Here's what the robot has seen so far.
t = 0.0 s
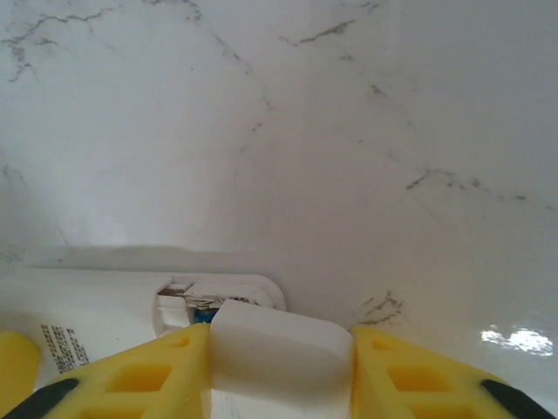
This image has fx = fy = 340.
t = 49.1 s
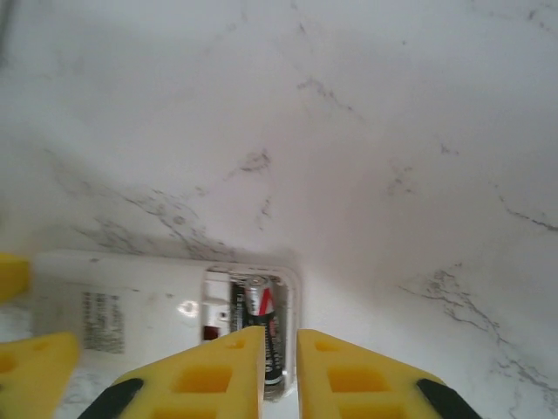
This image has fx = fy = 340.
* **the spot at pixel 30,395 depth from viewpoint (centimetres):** 10.8
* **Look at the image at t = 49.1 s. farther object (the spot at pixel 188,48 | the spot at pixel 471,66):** spot at pixel 188,48
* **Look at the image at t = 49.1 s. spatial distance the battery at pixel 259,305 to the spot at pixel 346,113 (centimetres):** 8.2
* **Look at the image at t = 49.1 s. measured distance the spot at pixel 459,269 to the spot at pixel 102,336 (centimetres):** 14.7
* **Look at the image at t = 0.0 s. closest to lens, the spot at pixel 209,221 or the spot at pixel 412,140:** spot at pixel 412,140
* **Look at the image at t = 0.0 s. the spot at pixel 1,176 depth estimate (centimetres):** 13.6
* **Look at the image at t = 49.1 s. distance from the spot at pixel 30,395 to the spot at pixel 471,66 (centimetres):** 18.4
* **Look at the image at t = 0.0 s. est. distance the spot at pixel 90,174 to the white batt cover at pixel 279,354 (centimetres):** 8.8
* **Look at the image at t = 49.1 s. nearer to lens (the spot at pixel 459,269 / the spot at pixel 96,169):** spot at pixel 459,269
